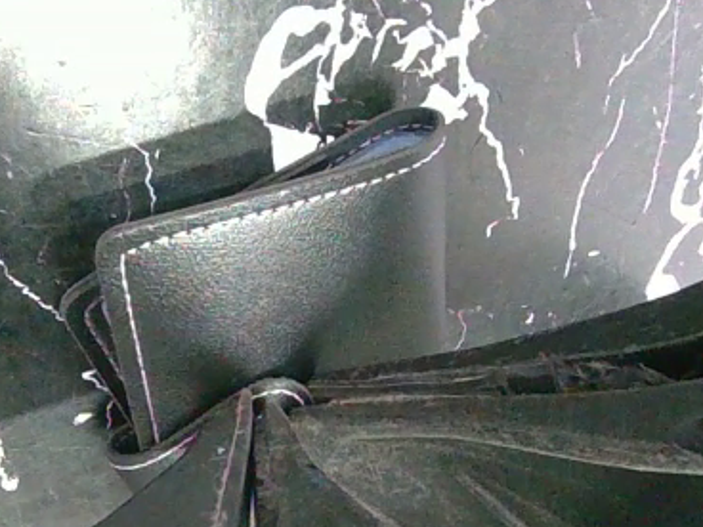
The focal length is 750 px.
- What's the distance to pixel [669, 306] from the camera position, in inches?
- 5.2 in
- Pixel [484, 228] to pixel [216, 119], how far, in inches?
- 3.3 in
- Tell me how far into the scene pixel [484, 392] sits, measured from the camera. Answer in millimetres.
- 136 mm
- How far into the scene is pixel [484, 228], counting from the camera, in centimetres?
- 18.9 cm
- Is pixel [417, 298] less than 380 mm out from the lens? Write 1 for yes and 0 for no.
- 1
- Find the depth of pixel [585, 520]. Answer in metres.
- 0.127 m
